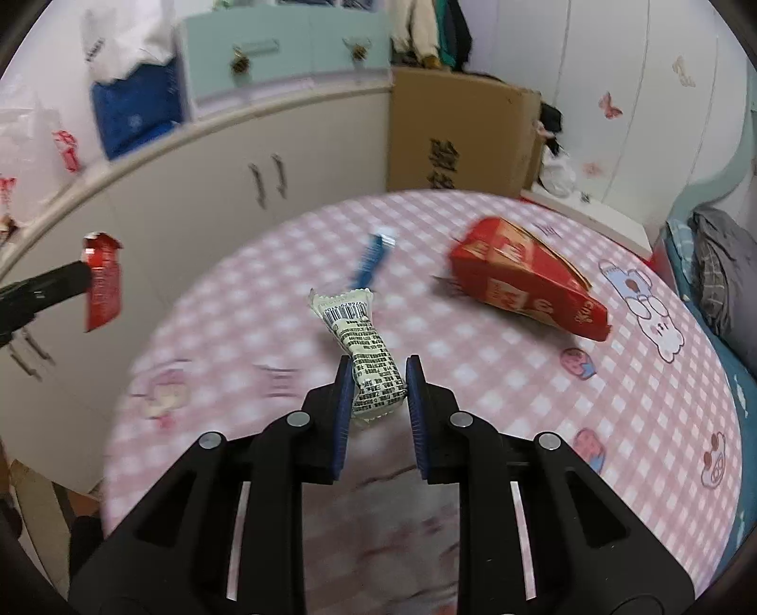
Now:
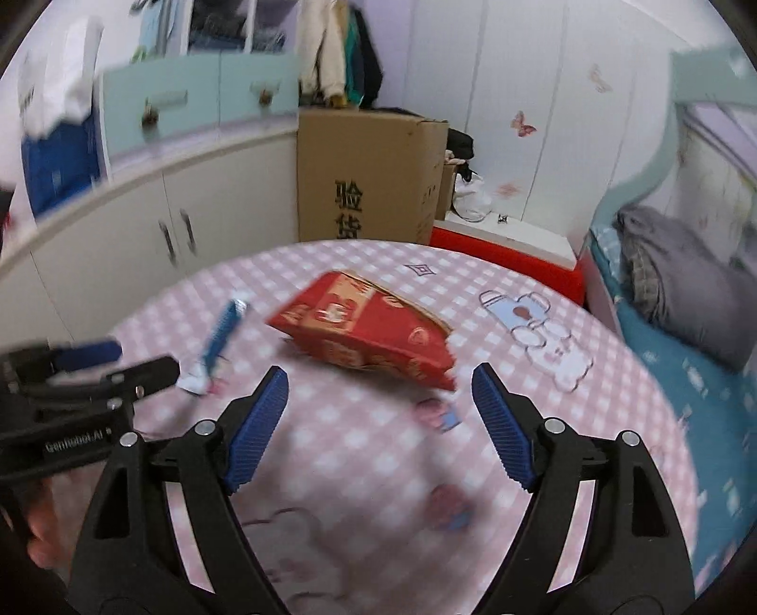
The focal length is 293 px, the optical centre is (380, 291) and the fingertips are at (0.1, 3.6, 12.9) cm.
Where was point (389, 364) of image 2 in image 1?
[546, 310]
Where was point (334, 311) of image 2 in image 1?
[509, 251]
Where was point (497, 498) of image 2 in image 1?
[621, 447]
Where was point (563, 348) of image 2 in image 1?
[663, 324]
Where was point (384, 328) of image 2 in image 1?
[552, 274]
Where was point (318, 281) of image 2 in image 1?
[479, 223]
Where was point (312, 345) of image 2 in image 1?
[475, 284]
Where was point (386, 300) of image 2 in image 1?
[543, 250]
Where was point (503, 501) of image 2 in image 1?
[625, 450]
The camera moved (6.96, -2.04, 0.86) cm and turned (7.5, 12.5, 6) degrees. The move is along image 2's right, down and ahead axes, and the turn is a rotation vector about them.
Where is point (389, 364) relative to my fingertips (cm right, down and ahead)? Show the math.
Same point in image 1: (546, 310)
Lens distortion: too large to triangulate
Depth by eye ~ 17.0 cm
Right of the camera = (x - centre x) * depth / focal length = (389 - 380) * 17.0 / 293 = 0.5 cm
Down from the camera = (y - centre y) * depth / focal length = (364 - 291) * 17.0 / 293 = 4.2 cm
Offset = (right, down, depth) - fingertips = (0.5, 4.2, 17.0) - (0.1, 3.6, 12.9) = (0.4, 0.6, 4.1) cm
Between the fingers? no
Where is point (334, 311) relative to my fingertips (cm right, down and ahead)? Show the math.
Same point in image 1: (509, 251)
Lens distortion: too large to triangulate
Depth by eye ~ 18.0 cm
Right of the camera = (x - centre x) * depth / focal length = (334 - 380) * 18.0 / 293 = -2.8 cm
Down from the camera = (y - centre y) * depth / focal length = (311 - 291) * 18.0 / 293 = 1.2 cm
Offset = (right, down, depth) - fingertips = (-2.8, 1.2, 18.0) - (0.1, 3.6, 12.9) = (-2.9, -2.4, 5.1) cm
Between the fingers? no
